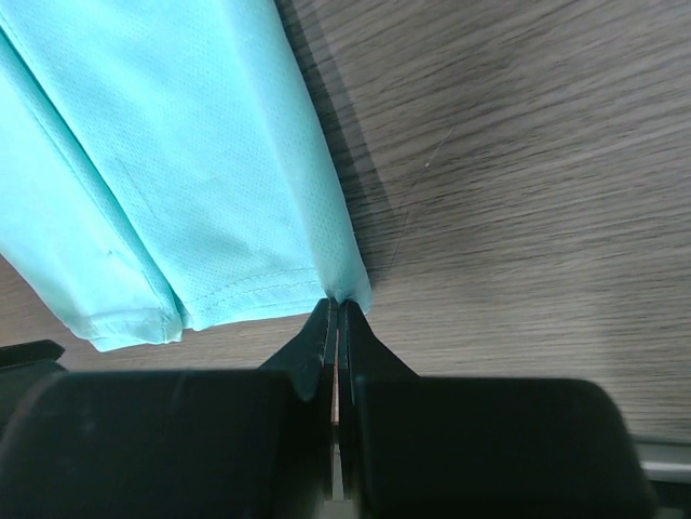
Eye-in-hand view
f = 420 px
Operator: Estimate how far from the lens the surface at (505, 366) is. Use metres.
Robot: 0.163 metres or so.
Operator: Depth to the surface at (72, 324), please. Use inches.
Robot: I'd say 9.9 inches.
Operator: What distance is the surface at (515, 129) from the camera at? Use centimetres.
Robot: The camera is 11.4 centimetres from the surface at (515, 129).
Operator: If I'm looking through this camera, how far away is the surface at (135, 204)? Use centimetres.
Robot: About 17.5 centimetres from the camera.
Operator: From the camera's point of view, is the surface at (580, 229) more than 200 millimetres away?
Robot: no
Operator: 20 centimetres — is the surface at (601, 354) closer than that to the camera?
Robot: yes
